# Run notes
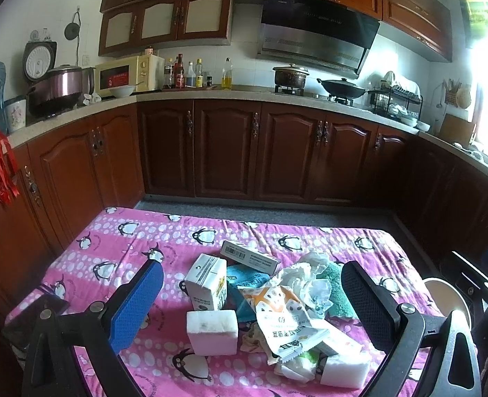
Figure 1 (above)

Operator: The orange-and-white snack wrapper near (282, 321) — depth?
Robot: 23.1 centimeters
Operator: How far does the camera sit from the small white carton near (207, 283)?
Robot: 21.4 centimeters
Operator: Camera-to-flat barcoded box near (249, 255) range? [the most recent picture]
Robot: 35.6 centimeters
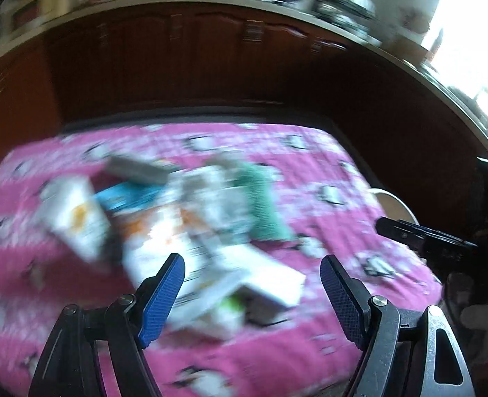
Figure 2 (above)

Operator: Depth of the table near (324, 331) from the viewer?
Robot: 18.2 centimeters
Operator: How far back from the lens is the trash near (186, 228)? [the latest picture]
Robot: 19.6 centimeters
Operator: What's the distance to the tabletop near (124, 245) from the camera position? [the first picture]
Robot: 39.9 centimeters
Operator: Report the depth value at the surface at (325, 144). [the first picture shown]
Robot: 125.6 centimeters
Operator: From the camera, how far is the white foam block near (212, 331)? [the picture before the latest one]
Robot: 19.3 centimeters
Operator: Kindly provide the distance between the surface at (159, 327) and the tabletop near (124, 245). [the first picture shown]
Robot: 21.1 centimeters
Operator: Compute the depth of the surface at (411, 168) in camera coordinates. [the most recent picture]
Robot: 95.0 centimeters
